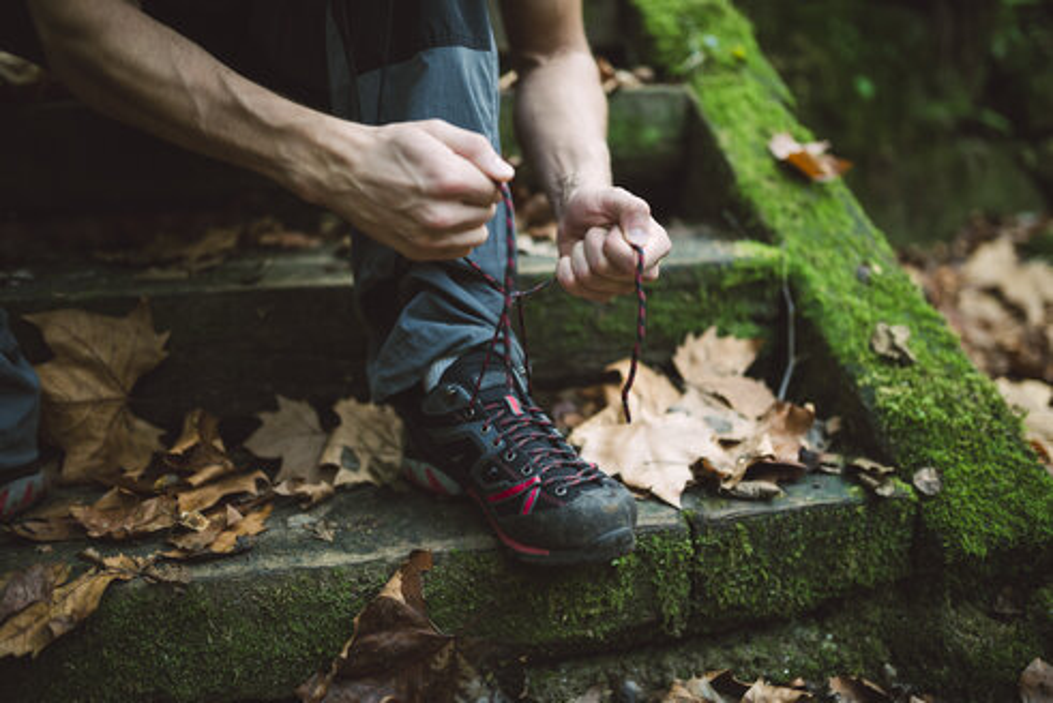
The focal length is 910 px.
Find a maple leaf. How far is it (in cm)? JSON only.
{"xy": [97, 389], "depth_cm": 97.6}
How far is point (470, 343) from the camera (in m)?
0.879
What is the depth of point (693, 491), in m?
0.897
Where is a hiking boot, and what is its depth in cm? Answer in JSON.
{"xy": [513, 468], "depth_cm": 82.8}
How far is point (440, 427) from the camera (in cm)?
88.0
